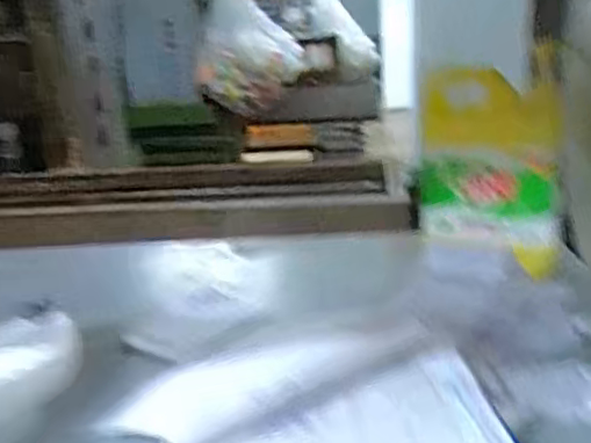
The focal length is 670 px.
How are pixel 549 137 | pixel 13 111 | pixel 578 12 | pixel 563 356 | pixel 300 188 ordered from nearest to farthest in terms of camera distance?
1. pixel 563 356
2. pixel 549 137
3. pixel 578 12
4. pixel 300 188
5. pixel 13 111

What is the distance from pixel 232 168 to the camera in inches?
80.18

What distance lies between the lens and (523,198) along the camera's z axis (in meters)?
0.693

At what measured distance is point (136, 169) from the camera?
2149 mm

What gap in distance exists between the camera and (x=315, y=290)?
0.786 m

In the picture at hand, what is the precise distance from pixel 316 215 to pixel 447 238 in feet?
2.838

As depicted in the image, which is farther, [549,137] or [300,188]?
[300,188]

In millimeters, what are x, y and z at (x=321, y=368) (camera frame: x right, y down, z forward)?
(19, 110, 504)

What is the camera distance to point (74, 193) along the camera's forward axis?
2187 millimetres

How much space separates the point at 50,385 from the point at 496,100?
511 millimetres

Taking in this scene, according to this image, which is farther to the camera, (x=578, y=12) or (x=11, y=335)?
(x=578, y=12)

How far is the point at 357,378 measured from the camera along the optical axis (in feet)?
1.638

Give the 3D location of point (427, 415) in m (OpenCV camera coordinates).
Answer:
(0.088, 0.129, 0.442)

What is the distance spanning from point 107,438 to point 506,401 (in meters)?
0.281

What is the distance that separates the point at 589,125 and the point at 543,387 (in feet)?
0.956

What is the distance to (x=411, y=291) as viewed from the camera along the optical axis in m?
0.694

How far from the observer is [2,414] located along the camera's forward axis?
16.98 inches

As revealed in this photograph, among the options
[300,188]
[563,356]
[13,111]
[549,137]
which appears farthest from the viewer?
[13,111]

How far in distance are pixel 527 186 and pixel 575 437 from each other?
307mm

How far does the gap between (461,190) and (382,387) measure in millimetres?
299

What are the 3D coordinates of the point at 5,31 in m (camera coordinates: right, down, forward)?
(-0.956, -0.626, 2.246)

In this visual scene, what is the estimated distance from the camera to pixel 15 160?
2587 mm

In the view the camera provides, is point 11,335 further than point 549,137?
No
